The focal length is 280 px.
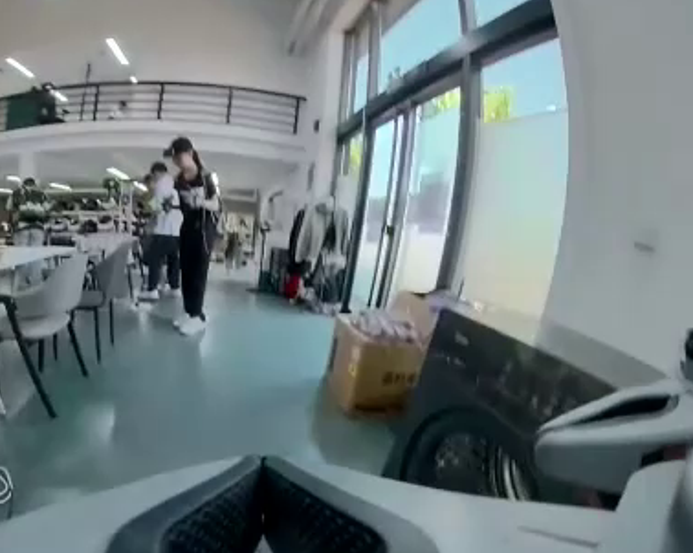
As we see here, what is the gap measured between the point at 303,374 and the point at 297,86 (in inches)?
211.33

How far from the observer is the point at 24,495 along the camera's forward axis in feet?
1.089

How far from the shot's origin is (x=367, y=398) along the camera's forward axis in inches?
60.50

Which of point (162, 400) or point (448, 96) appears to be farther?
point (448, 96)

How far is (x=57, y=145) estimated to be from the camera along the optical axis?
3140 millimetres

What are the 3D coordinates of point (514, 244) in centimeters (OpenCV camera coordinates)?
(107.0, -22.4, 177.2)

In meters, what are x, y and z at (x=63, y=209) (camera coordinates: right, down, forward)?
(-5.233, -1.607, 3.578)

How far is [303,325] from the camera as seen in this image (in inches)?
121.58

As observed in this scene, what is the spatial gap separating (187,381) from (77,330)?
128.5 cm

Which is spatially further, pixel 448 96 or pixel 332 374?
pixel 448 96

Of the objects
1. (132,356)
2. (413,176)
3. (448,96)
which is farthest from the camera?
(413,176)

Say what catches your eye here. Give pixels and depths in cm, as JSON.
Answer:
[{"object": "machine", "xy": [508, 392], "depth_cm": 48.4}, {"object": "cardboard box", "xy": [380, 363], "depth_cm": 152.3}]

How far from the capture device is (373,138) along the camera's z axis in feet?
11.482

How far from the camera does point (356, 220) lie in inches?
143.00

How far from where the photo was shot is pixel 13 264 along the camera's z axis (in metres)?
0.716

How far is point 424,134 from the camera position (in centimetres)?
266.1

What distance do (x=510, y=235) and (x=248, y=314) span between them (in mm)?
2610

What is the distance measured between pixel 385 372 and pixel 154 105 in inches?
224.61
